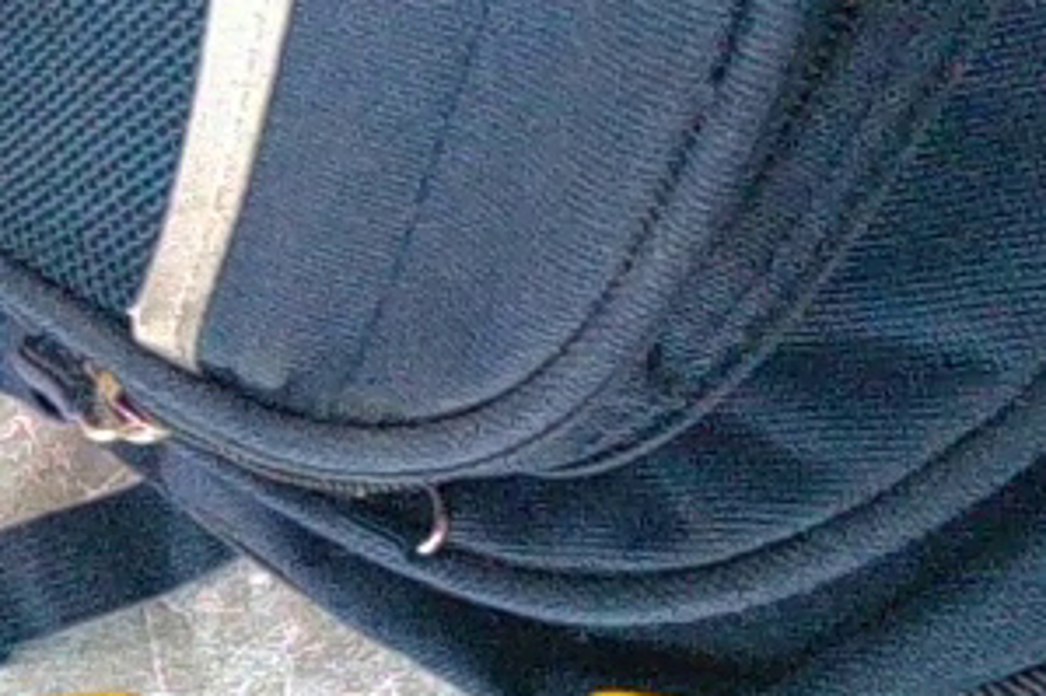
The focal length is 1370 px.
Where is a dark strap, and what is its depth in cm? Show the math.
Position in the image: (113, 554)
Opposite edges: (67, 512), (107, 609)
Apparent span = √((107 - 67)² + (609 - 512)²) = 105 px
Physical span ≈ 2.3 cm
Depth = focal length · physical span / apparent span = 1370 · 2.3 / 105 = 30.0 cm
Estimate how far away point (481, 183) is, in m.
0.129
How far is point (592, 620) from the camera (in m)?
0.158
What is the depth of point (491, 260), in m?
0.129
